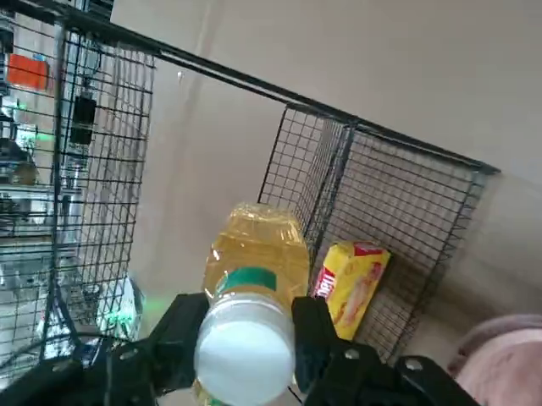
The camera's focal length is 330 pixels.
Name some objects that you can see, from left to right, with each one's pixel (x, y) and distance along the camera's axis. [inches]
- yellow snack package: [350, 274]; 15.7 in
- pink round object: [473, 378]; 8.9 in

